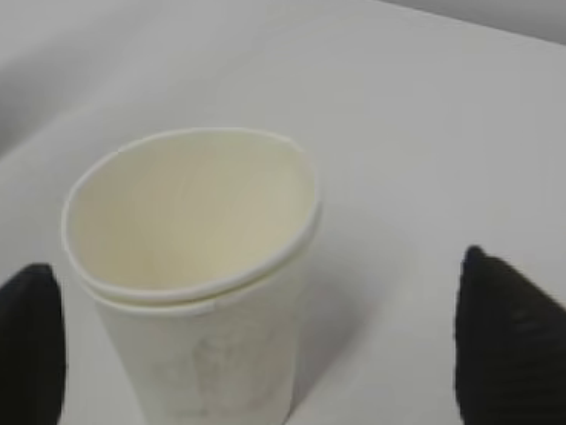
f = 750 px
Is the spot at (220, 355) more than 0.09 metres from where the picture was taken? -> Yes.
